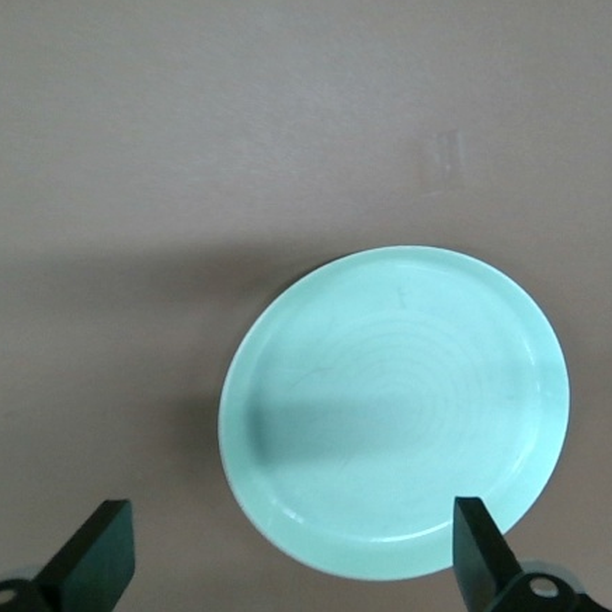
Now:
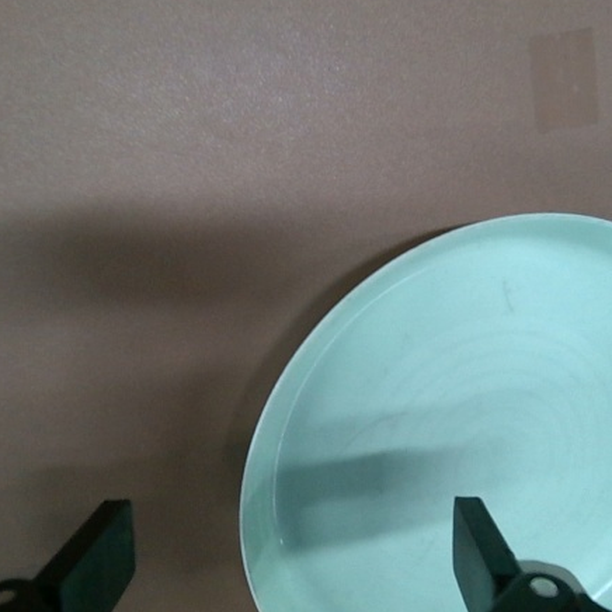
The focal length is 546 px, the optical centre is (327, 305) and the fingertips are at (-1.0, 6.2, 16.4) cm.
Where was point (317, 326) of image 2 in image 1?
[269, 307]
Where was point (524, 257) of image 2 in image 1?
[412, 272]
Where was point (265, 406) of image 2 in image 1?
[234, 357]
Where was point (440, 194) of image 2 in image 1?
[355, 230]
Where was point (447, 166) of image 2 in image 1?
[361, 213]
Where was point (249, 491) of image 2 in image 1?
[225, 413]
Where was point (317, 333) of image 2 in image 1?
[271, 312]
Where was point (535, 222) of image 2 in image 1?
[419, 251]
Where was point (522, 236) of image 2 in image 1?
[411, 259]
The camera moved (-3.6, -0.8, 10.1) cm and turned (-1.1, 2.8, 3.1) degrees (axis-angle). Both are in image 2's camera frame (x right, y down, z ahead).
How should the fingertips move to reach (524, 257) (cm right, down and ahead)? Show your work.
Same point in image 1: (412, 272)
Lens distortion: small
With the camera's turn undone = (412, 272) rotated by (1.1, -2.8, -3.1) degrees = (383, 258)
Shift in x = 383 - 524 = -141 px
Pixels from centre = 383 - 327 = 56 px
Depth = (focal length * move right - pixels from centre * move ahead) / shift = (546 * (-3.6) - 56 * 10.1) / (-141) = (-1965.6 - 565.6) / (-141) = -2531.2 / (-141) = 18.0 cm
Right of the camera = (x - centre x) * depth / focal length = (524 - 327) * 18.0 / 546 = 6.5 cm
Down from the camera = (y - centre y) * depth / focal length = (257 - 305) * 18.0 / 546 = -1.6 cm
From the fingertips = (right, down, depth) - fingertips = (6.5, -1.6, 18.0) - (-1.0, 6.2, 16.4) = (7.5, -7.8, 1.6) cm
Between the fingers? no
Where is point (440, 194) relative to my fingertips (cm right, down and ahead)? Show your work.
Same point in image 1: (355, 230)
Lens distortion: small
With the camera's turn undone = (355, 230) rotated by (1.1, -2.8, -3.1) degrees = (324, 219)
Shift in x = 324 - 440 = -116 px
Pixels from centre = 324 - 327 = -3 px
Depth = (focal length * move right - pixels from centre * move ahead) / shift = (546 * (-3.6) - (-3) * 10.1) / (-116) = (-1965.6 - (-30.3)) / (-116) = -1935.3 / (-116) = 16.7 cm
Right of the camera = (x - centre x) * depth / focal length = (440 - 327) * 16.7 / 546 = 3.5 cm
Down from the camera = (y - centre y) * depth / focal length = (194 - 305) * 16.7 / 546 = -3.4 cm
From the fingertips = (right, down, depth) - fingertips = (3.5, -3.4, 16.7) - (-1.0, 6.2, 16.4) = (4.5, -9.6, 0.3) cm
Between the fingers? no
